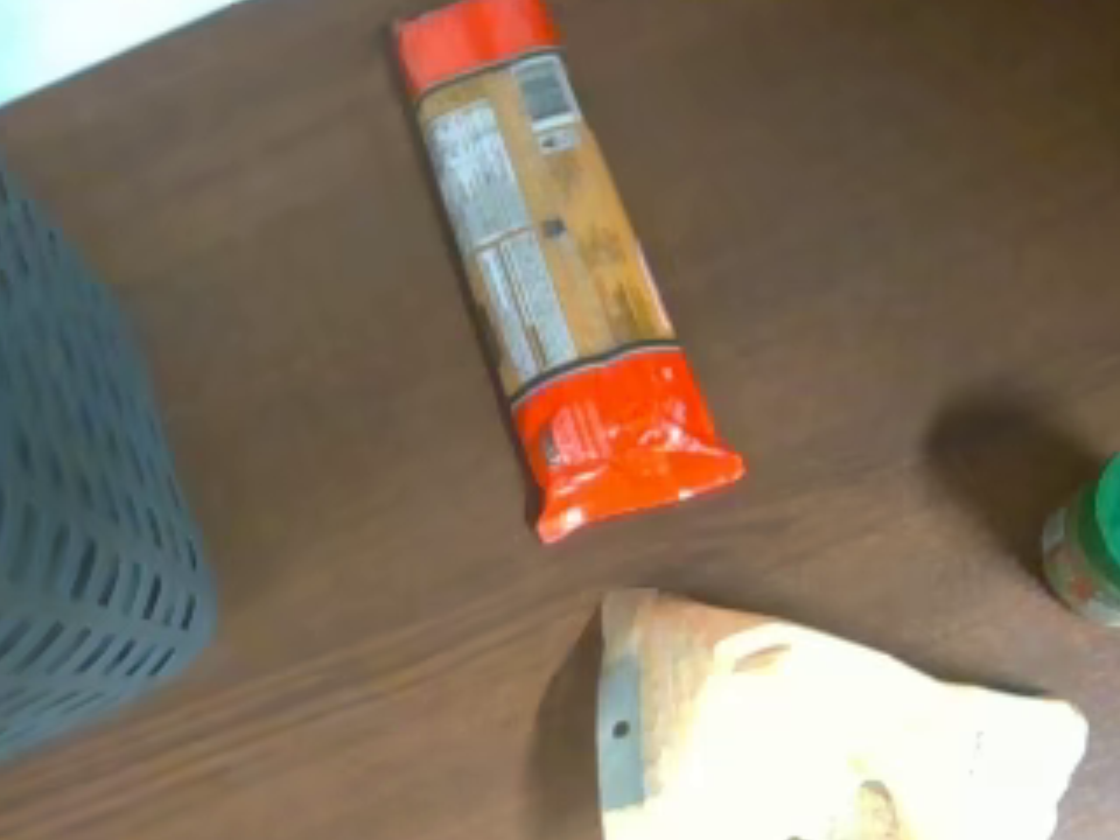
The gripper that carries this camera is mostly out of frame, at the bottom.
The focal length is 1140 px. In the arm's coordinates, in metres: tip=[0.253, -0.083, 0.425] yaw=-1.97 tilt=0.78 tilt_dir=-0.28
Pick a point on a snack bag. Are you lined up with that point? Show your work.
Snack bag: at (624, 449)
Where the gripper would land, going straight down: (671, 813)
Offset right in the picture: about -0.018 m
Offset up in the picture: about 0.162 m
Picture right, in the arm's axes = (cos(yaw), sin(yaw)) = (cos(-1.97), sin(-1.97)) = (-0.389, -0.921)
Picture up, in the arm's axes = (-sin(yaw), cos(yaw)) = (0.921, -0.389)
Move = offset right * picture right + offset up * picture up = -0.018 * (-0.389, -0.921) + 0.162 * (0.921, -0.389) = (0.156, -0.046) m
New position = tip + move = (0.253, -0.083) + (0.156, -0.046) = (0.409, -0.129) m
Distance to move = sqrt(0.156^2 + (-0.046)^2) = 0.163 m
Lined up (within 0.02 m)? 0.163 >= 0.02, so no
